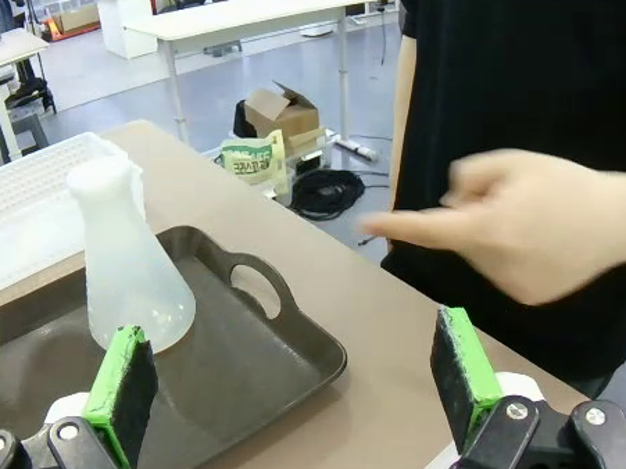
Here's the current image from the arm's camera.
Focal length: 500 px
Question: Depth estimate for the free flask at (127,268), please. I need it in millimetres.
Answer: 393

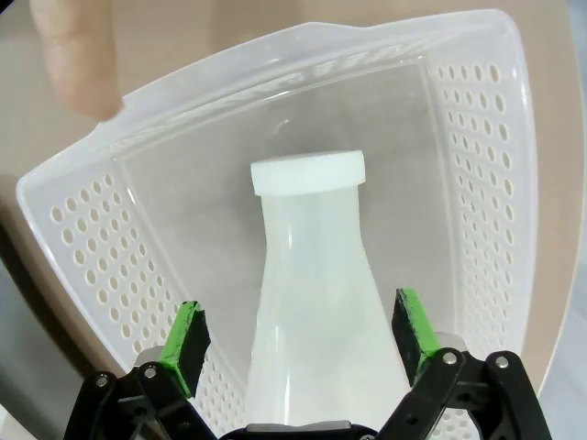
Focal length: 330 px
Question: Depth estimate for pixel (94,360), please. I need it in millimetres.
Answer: 261

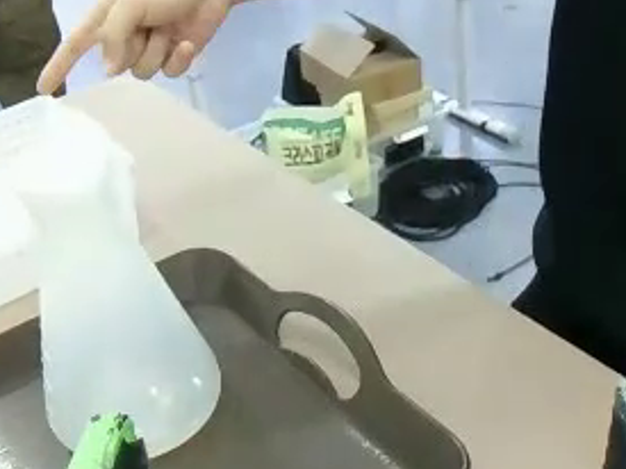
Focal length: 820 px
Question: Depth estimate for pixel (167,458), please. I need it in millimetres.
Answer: 445

